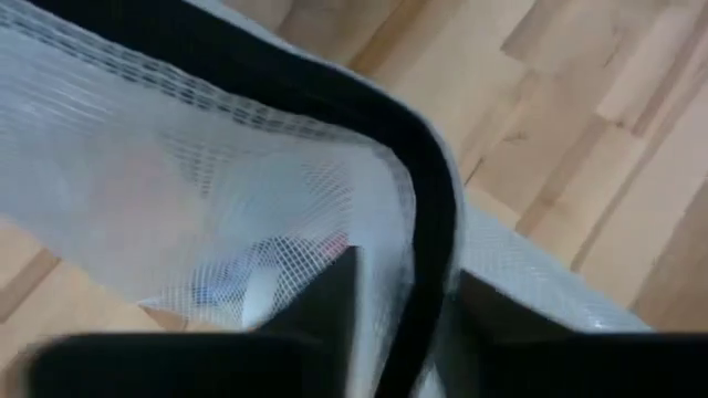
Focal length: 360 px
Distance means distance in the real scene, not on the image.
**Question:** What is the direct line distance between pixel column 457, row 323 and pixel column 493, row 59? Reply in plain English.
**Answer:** Pixel column 493, row 59 lies at a distance from pixel column 457, row 323 of about 26.5 cm.

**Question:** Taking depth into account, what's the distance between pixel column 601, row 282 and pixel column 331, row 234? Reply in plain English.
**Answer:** The distance separating pixel column 601, row 282 and pixel column 331, row 234 is roughly 18.6 cm.

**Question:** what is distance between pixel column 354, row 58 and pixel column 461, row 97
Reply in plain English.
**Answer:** The straight-line distance between pixel column 354, row 58 and pixel column 461, row 97 is 9.1 cm.

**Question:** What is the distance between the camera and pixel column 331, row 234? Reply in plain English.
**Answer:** The scene depth at pixel column 331, row 234 is 24.6 cm.

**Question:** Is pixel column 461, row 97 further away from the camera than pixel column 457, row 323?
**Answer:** Yes.

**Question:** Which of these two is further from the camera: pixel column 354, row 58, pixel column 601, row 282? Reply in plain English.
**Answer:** Of pixel column 354, row 58 and pixel column 601, row 282, the one sitting further away is pixel column 354, row 58.

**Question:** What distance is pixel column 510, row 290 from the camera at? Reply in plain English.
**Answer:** Seen from the camera, pixel column 510, row 290 lies at a depth of 24.3 cm.

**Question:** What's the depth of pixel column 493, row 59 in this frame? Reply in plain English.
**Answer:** From the look of it, pixel column 493, row 59 is 28.2 cm from the camera.

